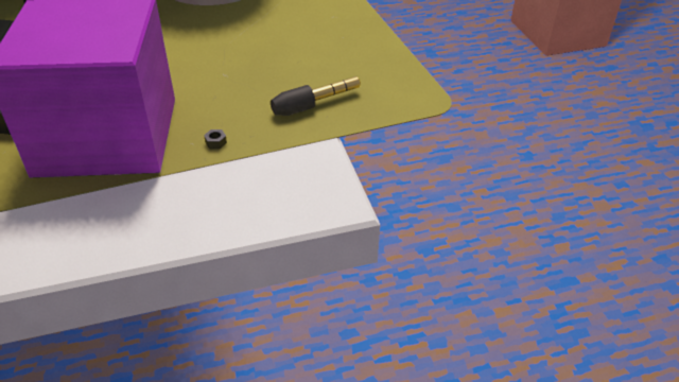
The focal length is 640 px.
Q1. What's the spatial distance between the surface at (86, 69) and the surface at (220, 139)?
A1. 74 mm.

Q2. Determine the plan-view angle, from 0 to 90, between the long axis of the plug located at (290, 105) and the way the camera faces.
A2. 61 deg.

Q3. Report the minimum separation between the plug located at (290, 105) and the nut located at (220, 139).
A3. 30 mm.

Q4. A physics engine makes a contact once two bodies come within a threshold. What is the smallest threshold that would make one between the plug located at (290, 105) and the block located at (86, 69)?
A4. 52 mm.

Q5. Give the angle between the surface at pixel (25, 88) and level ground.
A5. 90 deg.

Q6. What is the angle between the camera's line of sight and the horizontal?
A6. 43 deg.

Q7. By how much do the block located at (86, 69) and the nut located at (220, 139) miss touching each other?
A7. 19 mm.

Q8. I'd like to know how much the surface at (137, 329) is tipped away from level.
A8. 0 deg.

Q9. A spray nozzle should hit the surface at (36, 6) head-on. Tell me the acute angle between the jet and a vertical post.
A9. 0 deg.

